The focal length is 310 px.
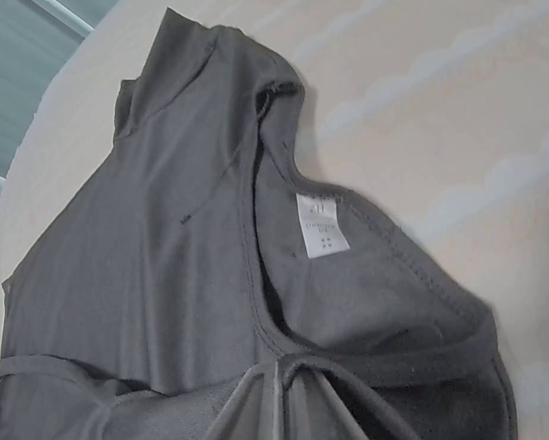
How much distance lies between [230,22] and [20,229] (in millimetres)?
592

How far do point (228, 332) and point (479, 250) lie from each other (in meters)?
0.127

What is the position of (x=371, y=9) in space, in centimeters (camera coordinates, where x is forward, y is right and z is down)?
(18.3, 6.8, -14.6)

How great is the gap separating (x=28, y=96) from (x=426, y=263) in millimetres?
2254

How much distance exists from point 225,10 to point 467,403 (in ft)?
1.304

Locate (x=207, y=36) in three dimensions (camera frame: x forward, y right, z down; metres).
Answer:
(0.274, -0.067, -0.182)

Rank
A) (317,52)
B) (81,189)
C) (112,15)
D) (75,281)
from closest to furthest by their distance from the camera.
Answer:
(317,52), (75,281), (81,189), (112,15)

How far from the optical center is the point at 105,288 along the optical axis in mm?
242

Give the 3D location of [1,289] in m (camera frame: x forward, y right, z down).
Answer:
(0.507, -0.568, 0.151)

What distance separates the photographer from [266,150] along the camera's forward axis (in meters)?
0.188

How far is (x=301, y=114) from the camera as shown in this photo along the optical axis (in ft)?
0.612

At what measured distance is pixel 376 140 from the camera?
0.498 ft

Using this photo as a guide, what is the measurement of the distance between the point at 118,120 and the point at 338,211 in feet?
0.996

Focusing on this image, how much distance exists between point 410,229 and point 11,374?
47.6 cm

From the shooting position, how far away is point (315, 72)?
192mm

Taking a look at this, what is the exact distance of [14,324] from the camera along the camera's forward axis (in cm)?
37.3

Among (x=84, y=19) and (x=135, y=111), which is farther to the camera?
(x=84, y=19)

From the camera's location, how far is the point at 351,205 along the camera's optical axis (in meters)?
0.142

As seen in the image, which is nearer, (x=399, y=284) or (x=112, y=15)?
(x=399, y=284)

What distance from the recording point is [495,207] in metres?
0.110

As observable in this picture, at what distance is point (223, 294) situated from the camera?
0.562 feet

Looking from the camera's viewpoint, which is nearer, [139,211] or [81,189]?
[139,211]

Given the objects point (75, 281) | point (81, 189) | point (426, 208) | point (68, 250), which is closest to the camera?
point (426, 208)
